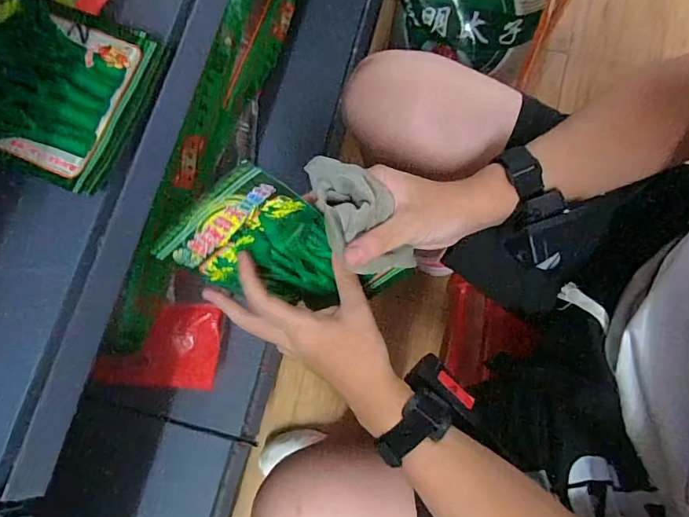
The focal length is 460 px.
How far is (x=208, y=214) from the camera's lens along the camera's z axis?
339 mm

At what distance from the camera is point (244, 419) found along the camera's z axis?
0.715 m

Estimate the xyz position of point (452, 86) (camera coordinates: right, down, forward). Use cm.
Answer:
(10.5, -16.5, 44.8)

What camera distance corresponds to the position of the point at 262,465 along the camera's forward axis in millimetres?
774

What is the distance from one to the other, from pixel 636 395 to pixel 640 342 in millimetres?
40

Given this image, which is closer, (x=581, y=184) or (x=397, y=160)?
(x=581, y=184)

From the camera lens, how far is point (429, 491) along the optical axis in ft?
1.085

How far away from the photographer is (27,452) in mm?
346

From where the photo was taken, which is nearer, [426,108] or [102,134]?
[102,134]

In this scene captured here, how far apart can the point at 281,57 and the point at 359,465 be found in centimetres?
68.6

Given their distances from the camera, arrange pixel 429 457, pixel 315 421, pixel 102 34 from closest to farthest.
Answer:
pixel 429 457 < pixel 102 34 < pixel 315 421

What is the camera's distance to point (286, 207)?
1.114 feet

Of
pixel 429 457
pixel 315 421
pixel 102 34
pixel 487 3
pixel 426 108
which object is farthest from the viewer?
pixel 315 421

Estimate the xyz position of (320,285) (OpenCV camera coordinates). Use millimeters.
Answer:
(-20, 24, 401)

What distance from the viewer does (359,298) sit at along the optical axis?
37.0 centimetres

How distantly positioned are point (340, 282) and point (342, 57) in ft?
2.131

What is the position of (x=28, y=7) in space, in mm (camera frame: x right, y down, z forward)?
(-242, -192, 373)

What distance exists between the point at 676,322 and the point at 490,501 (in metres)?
0.183

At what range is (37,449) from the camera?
351 mm

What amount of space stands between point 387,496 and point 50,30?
446 millimetres

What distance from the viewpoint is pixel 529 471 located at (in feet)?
1.209

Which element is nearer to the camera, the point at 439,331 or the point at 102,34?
the point at 102,34

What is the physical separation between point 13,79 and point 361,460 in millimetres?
402
